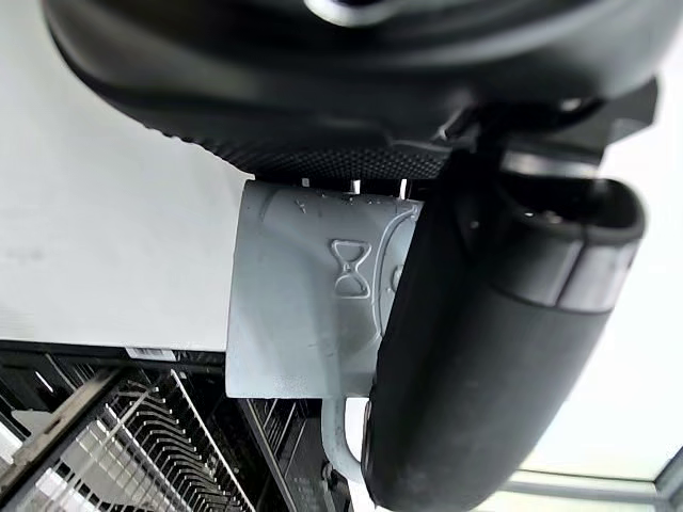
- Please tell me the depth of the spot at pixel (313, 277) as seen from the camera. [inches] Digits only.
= 3.4
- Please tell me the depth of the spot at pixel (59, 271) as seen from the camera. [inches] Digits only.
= 11.4
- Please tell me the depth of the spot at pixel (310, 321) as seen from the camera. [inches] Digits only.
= 3.5
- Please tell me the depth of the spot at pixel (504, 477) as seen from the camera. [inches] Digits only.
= 2.5
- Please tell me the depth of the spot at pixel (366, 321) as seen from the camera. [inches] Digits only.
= 3.4
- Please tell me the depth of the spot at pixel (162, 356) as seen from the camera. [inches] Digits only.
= 13.7
